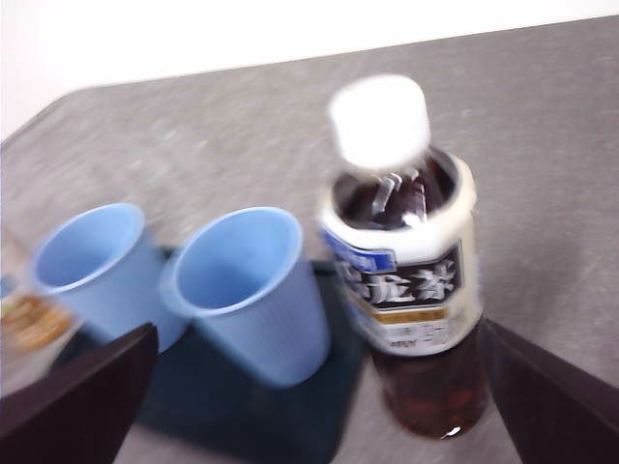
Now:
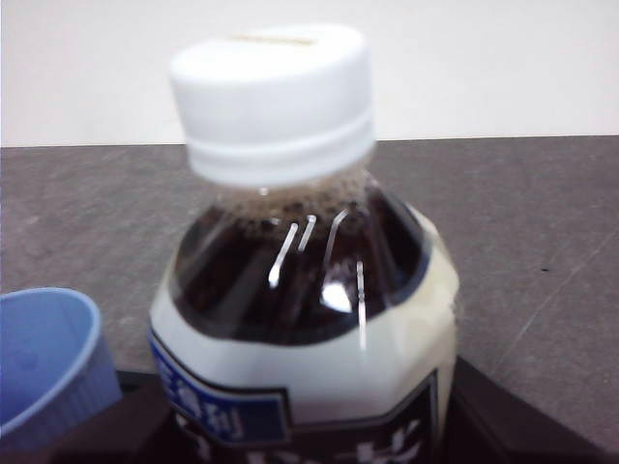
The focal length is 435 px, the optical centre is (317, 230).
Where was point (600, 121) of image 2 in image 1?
out of view
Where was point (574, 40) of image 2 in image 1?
out of view
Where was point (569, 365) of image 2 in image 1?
out of view
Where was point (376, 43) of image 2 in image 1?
out of view
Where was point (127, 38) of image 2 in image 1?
out of view
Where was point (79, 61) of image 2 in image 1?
out of view
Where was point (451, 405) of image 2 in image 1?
on the gripper
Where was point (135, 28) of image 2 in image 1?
out of view
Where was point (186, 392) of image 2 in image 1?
on the gripper
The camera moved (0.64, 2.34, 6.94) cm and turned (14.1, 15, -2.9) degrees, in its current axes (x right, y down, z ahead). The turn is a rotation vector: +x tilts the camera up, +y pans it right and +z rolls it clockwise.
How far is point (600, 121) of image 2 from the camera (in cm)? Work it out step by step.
Match in image 1: out of view, so can't triangulate
Depth ≈ 55.1 cm
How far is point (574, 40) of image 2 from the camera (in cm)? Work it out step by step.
Match in image 1: out of view, so can't triangulate
Depth ≈ 50.5 cm
